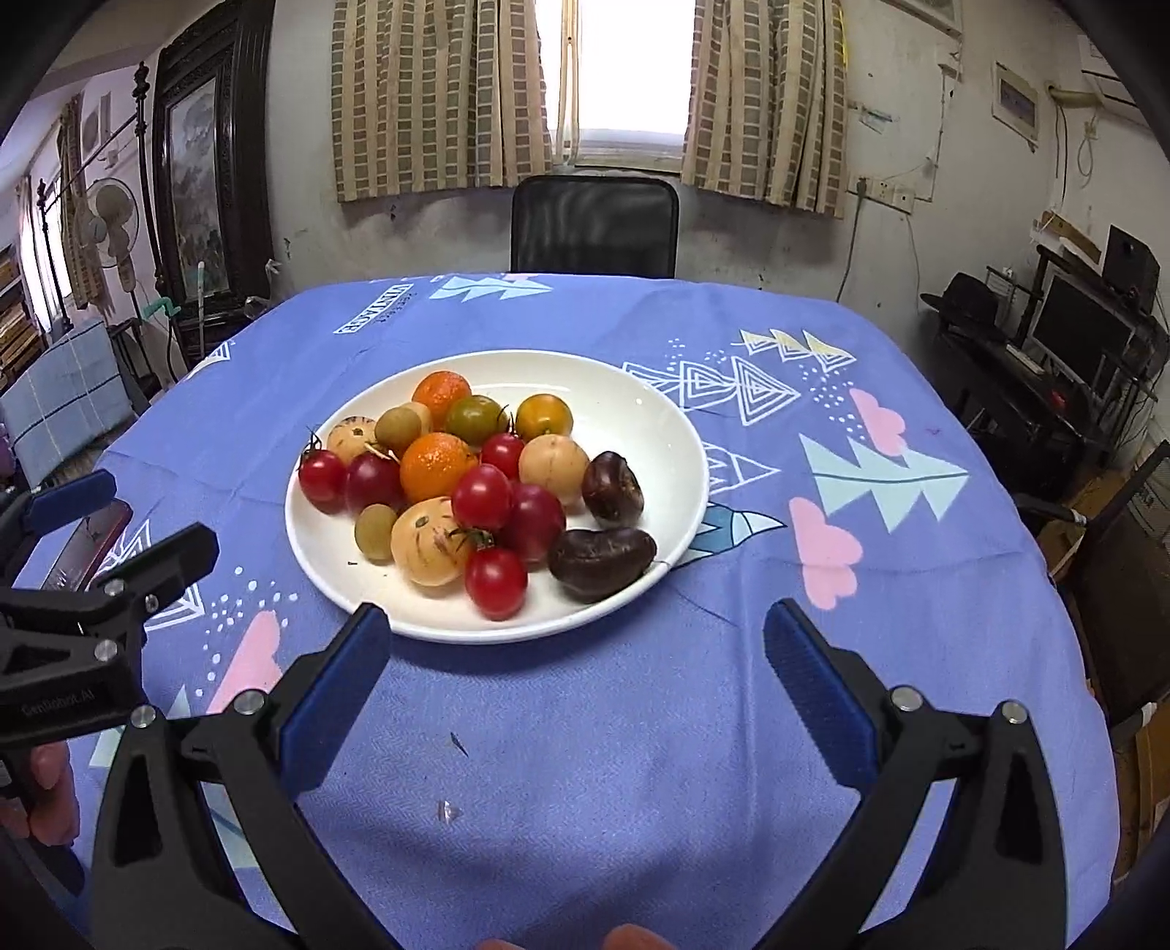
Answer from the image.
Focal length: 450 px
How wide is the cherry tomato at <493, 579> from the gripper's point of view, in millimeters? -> 29 mm or so.
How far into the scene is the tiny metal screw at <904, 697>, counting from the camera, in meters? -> It's roughly 0.060 m from the lens.
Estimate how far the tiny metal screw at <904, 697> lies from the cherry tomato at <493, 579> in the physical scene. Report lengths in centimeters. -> Looks like 16.7 cm.
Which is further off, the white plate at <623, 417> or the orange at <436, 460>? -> That's the white plate.
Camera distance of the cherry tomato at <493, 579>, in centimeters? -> It's about 19.5 cm away.
